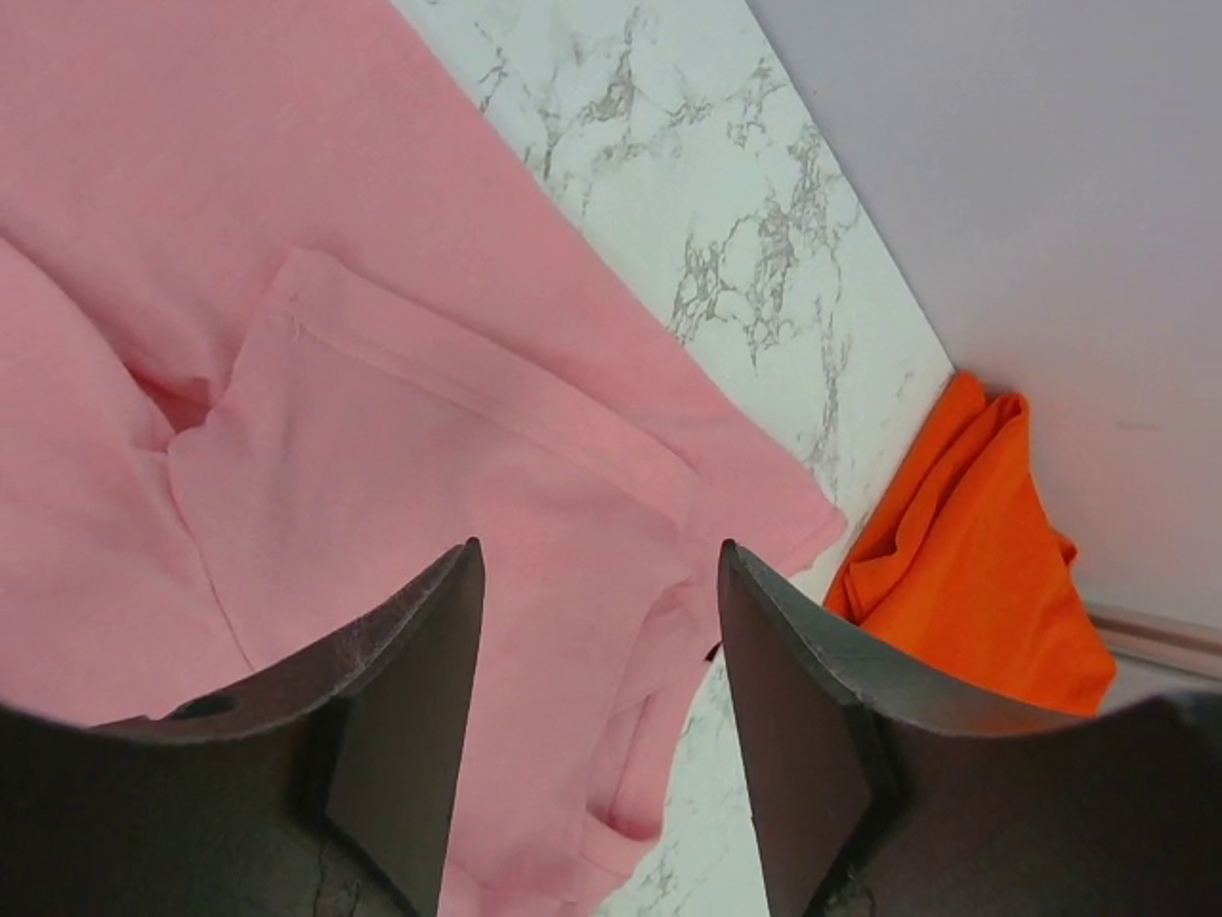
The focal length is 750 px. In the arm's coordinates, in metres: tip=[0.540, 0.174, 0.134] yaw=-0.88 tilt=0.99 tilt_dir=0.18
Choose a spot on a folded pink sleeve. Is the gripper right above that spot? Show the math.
Folded pink sleeve: at (382, 384)
Spot straight below the gripper: (389, 512)
Gap right in the image: about -0.001 m
Gap up in the image: about 0.041 m
Image right, in the arm's axes = (cos(yaw), sin(yaw)) = (cos(-0.88), sin(-0.88)) = (0.637, -0.771)
Image up, in the arm's axes = (-sin(yaw), cos(yaw)) = (0.771, 0.637)
Move = gap right * image right + gap up * image up = -0.001 * (0.637, -0.771) + 0.041 * (0.771, 0.637) = (0.031, 0.027) m
New position = tip + move = (0.540, 0.174) + (0.031, 0.027) = (0.571, 0.201) m
Distance to move = sqrt(0.031^2 + 0.027^2) = 0.041 m
Lined up (within 0.02 m)? 0.041 >= 0.02, so no
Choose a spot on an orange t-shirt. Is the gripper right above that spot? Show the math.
Orange t-shirt: at (974, 575)
Spot straight below the gripper: (389, 512)
Gap right in the image: about 0.301 m
Gap up in the image: about -0.053 m
Image right, in the arm's axes = (cos(yaw), sin(yaw)) = (cos(-0.88), sin(-0.88)) = (0.637, -0.771)
Image up, in the arm's axes = (-sin(yaw), cos(yaw)) = (0.771, 0.637)
Move = gap right * image right + gap up * image up = 0.301 * (0.637, -0.771) + (-0.053) * (0.771, 0.637) = (0.151, -0.266) m
New position = tip + move = (0.540, 0.174) + (0.151, -0.266) = (0.691, -0.092) m
Distance to move = sqrt(0.151^2 + (-0.266)^2) = 0.306 m
Lined up (within 0.02 m)? 0.306 >= 0.02, so no
